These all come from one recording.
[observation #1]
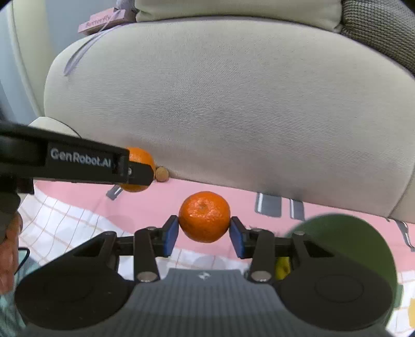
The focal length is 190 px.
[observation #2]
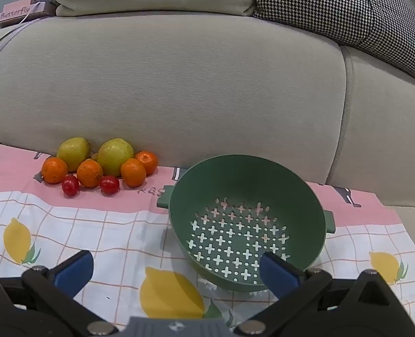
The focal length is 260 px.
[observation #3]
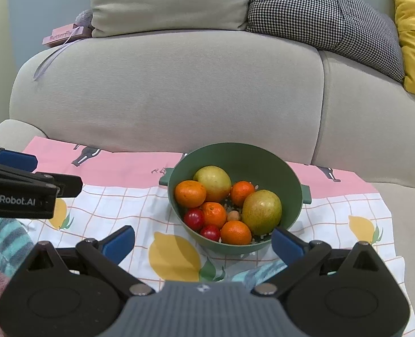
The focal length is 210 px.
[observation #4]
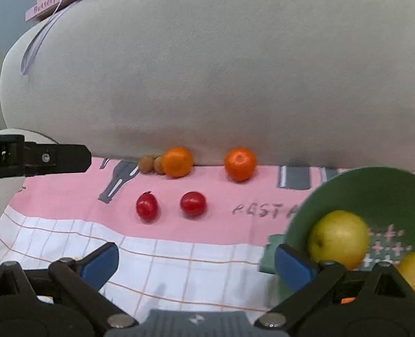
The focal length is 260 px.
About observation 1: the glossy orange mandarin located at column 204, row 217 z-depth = 123 millimetres.
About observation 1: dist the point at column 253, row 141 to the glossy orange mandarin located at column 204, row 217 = 193 millimetres.
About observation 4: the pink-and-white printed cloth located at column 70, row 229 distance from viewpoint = 330 millimetres.
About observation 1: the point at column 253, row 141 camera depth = 284 millimetres.
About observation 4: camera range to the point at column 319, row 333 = 47 millimetres.
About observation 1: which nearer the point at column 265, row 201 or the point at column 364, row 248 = The point at column 364, row 248.
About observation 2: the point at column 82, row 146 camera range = 432 millimetres.
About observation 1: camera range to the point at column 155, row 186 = 339 millimetres.
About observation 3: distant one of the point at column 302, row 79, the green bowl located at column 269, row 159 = The point at column 302, row 79.
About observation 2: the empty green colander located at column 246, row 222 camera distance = 376 millimetres.
